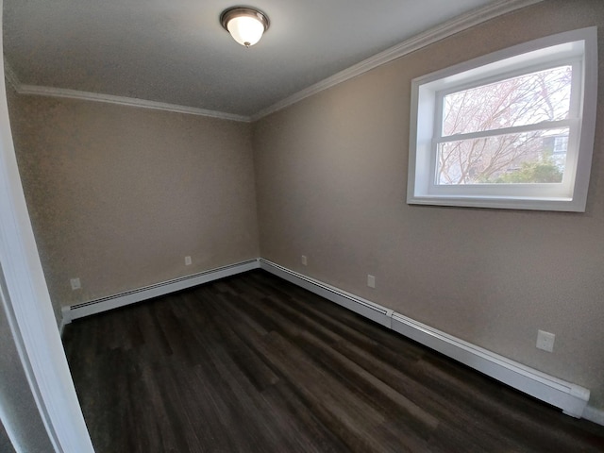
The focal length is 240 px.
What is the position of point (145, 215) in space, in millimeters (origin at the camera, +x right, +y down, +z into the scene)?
(-1885, -131, 2896)

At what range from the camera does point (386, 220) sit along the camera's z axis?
2146 millimetres

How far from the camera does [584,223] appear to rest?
1280mm

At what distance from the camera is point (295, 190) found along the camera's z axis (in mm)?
3049

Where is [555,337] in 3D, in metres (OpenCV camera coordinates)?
(1.50, 0.66, 1.42)

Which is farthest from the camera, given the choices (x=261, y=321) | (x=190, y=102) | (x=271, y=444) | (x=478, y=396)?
(x=190, y=102)

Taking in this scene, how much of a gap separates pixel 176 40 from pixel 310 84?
1306mm

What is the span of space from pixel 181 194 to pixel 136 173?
534 mm

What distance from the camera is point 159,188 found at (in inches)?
116

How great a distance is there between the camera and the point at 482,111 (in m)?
1.69

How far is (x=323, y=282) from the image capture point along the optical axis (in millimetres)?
2885

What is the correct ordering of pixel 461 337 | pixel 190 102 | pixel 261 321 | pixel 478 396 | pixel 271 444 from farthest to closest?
pixel 190 102, pixel 261 321, pixel 461 337, pixel 478 396, pixel 271 444

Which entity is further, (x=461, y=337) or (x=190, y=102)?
(x=190, y=102)

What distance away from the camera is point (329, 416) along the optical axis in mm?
1427

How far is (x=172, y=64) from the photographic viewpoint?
1.97 m

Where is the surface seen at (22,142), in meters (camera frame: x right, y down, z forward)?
(-2.46, -0.74, 2.11)

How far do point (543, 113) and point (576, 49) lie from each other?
313mm

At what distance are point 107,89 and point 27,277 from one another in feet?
8.54

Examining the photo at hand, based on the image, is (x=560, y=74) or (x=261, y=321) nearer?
(x=560, y=74)

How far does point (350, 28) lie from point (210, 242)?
9.54ft

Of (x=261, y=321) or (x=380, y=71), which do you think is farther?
(x=261, y=321)

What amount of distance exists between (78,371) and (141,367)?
46 centimetres

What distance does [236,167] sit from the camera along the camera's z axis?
3.56 metres
